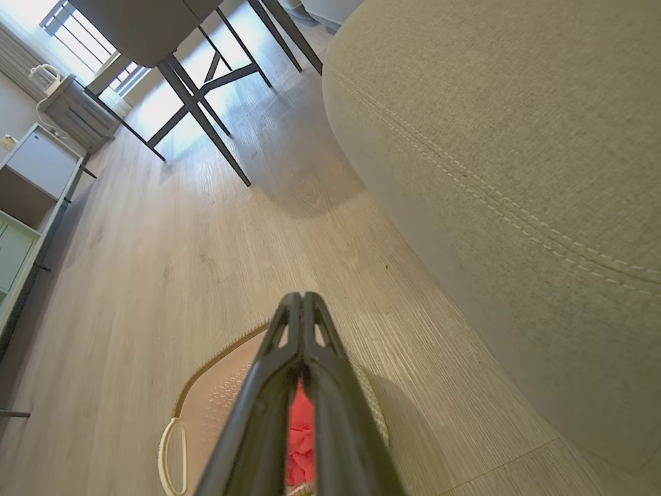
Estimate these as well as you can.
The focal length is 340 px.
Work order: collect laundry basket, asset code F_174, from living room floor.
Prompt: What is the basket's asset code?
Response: F_174

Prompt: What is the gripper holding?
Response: The gripper doesn't appear to be holding anything.

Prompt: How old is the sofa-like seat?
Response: I can't tell its age from the photo.

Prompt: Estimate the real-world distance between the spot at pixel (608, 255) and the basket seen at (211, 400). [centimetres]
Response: 52.9 centimetres

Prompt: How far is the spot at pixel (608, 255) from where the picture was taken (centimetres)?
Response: 17.3 centimetres

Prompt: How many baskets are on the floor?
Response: There is one basket on the floor.

